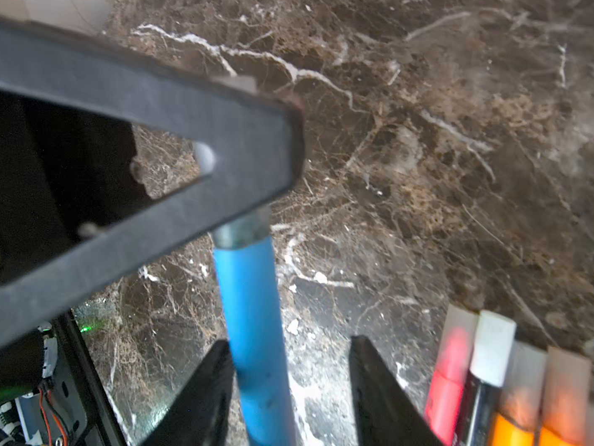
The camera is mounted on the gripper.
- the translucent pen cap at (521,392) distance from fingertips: 5.2 inches
